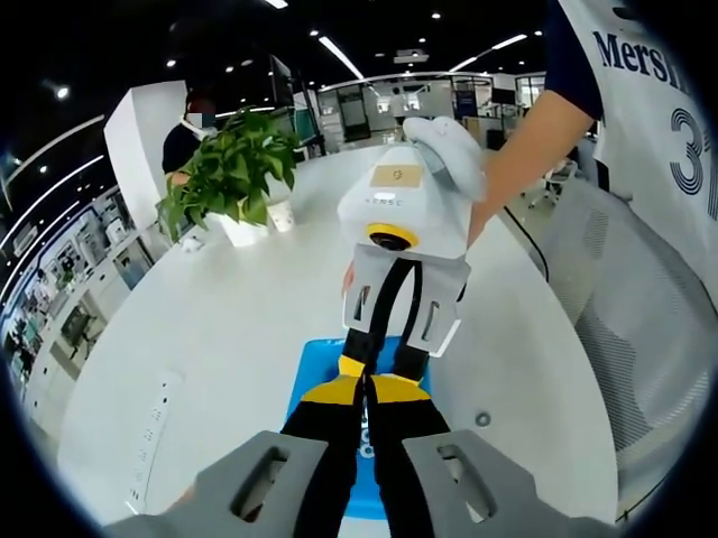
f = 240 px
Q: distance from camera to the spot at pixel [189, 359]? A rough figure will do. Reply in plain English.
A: Looks like 30 centimetres.
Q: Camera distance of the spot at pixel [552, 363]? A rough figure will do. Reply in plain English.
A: The depth is 19 centimetres.
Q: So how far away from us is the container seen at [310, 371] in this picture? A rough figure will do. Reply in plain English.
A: Looks like 22 centimetres.
